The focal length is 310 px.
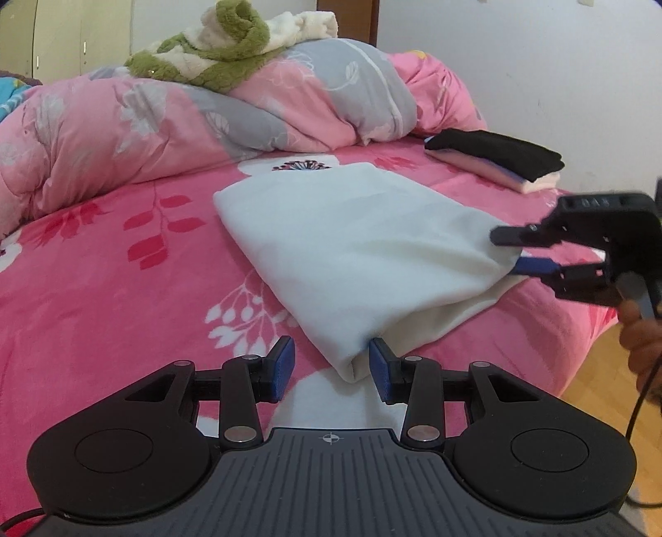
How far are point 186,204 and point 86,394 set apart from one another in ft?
1.04

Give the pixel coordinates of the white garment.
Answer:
(339, 231)

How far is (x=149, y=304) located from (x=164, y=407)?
19.3 cm

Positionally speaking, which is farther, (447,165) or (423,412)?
(447,165)

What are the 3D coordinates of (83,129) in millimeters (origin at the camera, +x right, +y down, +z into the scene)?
(-389, -224, 328)

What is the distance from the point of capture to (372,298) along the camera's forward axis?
0.18 metres

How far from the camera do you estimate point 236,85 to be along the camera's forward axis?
46.0cm

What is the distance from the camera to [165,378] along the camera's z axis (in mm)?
83

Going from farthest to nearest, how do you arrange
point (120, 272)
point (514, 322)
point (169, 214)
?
point (169, 214) > point (120, 272) > point (514, 322)

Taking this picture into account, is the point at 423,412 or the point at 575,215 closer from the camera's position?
the point at 423,412

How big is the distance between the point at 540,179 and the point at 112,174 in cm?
80.7

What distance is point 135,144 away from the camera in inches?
15.55

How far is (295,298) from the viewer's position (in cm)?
19.7

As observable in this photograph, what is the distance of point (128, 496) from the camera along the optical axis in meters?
0.04

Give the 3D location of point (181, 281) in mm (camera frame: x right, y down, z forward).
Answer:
(-135, 9, 255)

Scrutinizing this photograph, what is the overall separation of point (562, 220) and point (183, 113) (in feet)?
1.73

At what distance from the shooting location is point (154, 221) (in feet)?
1.17

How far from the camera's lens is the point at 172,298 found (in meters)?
0.23
